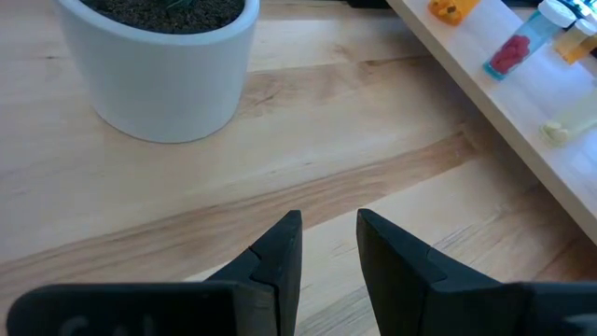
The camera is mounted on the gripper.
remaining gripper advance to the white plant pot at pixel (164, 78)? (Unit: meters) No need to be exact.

around 0.05 m

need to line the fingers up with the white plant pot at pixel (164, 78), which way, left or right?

left

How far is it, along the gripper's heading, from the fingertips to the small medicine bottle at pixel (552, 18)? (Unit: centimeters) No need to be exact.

around 15 cm

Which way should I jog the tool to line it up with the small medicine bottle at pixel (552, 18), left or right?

right

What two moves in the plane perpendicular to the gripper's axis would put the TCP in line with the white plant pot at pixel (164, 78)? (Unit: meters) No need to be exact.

left by 0.07 m and up by 0.05 m

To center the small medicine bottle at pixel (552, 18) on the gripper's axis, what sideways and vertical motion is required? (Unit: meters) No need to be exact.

right by 0.18 m and up by 0.09 m

